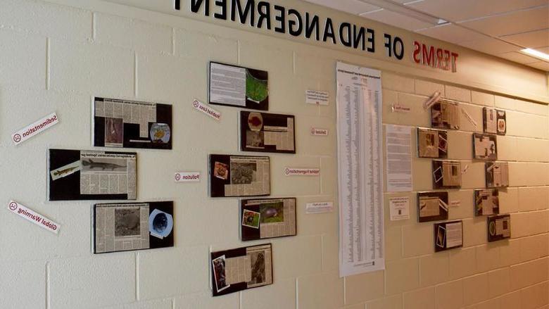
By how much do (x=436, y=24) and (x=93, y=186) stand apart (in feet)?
7.87

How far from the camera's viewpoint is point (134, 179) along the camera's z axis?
2215 millimetres

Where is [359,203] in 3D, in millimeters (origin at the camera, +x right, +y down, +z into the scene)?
(500, 286, 3182)

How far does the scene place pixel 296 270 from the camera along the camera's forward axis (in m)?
2.83

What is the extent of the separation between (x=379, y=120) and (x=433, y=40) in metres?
0.88

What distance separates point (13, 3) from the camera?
6.38ft

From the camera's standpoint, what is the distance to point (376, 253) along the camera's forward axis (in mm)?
3254

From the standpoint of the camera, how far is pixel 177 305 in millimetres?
2344

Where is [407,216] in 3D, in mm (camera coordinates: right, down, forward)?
(859, 399, 3475)

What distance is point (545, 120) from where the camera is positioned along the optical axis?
4891 millimetres

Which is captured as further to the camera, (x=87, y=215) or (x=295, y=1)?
(x=295, y=1)

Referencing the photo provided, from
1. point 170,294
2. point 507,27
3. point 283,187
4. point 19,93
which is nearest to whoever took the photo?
point 19,93

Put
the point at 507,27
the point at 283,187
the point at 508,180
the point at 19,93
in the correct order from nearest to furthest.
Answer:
the point at 19,93
the point at 283,187
the point at 507,27
the point at 508,180

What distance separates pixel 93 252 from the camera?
2092 millimetres

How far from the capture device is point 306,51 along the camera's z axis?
294cm

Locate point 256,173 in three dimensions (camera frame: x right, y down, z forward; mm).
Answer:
(-88, 93, 2646)

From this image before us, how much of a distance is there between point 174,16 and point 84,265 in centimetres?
112

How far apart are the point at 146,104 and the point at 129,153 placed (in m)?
0.22

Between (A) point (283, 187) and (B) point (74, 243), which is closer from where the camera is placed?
(B) point (74, 243)

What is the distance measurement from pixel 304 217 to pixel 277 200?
9.1 inches

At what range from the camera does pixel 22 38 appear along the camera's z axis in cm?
196

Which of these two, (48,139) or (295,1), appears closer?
(48,139)

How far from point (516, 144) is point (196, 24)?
3186 mm
